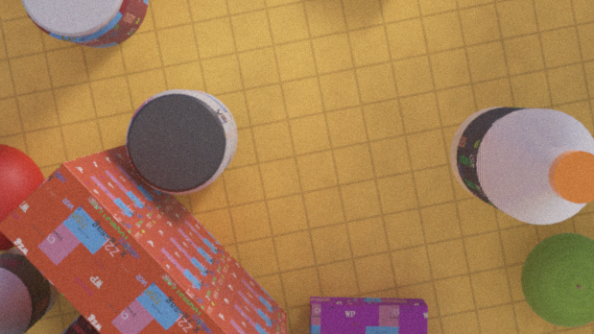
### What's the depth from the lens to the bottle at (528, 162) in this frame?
Along the camera's viewing axis, the bottle at (528, 162) is 824 mm out.

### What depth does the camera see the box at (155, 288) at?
Measured from the camera, the box at (155, 288) is 770 mm away.

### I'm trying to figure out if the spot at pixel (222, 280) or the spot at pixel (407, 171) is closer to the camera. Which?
Comparing the spot at pixel (222, 280) with the spot at pixel (407, 171), the nearer to the camera is the spot at pixel (222, 280).

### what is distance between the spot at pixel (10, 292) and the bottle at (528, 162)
The segment joining the spot at pixel (10, 292) and the bottle at (528, 162) has a length of 363 mm.

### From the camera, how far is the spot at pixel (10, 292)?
From the look of it, the spot at pixel (10, 292) is 912 mm from the camera.

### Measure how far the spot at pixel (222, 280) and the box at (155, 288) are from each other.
A string stretched from the spot at pixel (222, 280) to the box at (155, 288) would measure 147 mm.

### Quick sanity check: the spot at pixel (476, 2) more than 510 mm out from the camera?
yes

